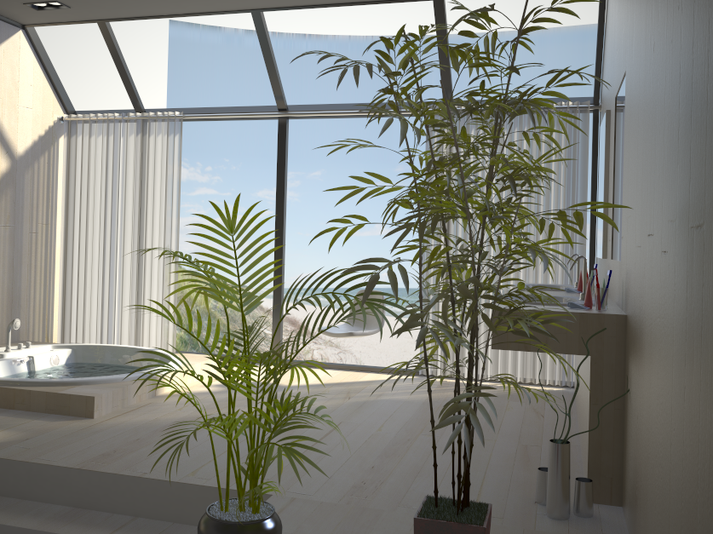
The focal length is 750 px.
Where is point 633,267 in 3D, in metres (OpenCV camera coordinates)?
(1.04, 0.00, 2.88)

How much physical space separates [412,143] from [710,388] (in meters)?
15.1

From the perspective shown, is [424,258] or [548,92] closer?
[548,92]

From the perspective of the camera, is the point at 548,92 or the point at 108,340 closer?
the point at 548,92

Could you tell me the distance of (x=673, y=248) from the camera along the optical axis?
190 centimetres

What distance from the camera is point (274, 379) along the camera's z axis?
2263mm

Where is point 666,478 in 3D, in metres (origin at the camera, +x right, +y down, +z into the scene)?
(0.77, 0.53, 1.94)

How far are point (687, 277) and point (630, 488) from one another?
1.39 m

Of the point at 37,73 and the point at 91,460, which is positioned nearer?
the point at 91,460

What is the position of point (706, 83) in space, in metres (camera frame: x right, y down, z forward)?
(0.69, -0.36, 1.51)

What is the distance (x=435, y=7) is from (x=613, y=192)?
6.69ft

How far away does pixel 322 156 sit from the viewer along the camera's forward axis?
16352 mm

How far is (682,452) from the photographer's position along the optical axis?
67.2 inches

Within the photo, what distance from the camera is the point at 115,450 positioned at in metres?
3.64

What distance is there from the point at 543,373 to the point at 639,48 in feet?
10.6

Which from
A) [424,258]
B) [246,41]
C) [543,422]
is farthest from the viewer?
[246,41]

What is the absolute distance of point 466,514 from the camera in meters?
2.19

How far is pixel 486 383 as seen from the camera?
5748 millimetres

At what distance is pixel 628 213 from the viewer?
10.3ft

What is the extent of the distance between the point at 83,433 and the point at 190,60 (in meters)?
12.9

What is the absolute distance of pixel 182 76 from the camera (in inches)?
609

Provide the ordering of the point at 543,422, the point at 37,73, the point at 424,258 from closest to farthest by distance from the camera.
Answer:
the point at 543,422 → the point at 424,258 → the point at 37,73

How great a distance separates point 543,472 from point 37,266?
4.88 m
